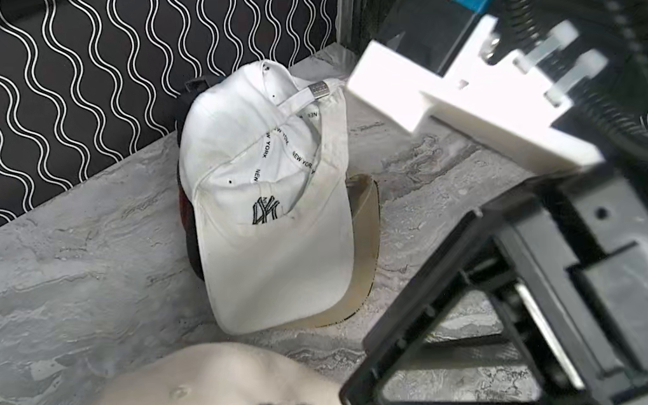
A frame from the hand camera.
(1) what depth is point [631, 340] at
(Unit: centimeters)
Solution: Estimated at 11.8 cm.
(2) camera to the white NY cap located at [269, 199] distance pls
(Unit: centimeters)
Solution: Its depth is about 41.6 cm.
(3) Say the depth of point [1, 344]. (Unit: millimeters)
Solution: Depth: 435 mm.
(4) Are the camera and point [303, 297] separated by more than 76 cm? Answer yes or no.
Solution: No.
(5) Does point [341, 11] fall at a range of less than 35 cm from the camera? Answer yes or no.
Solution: No.
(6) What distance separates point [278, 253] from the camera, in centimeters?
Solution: It's roughly 42.5 cm from the lens.
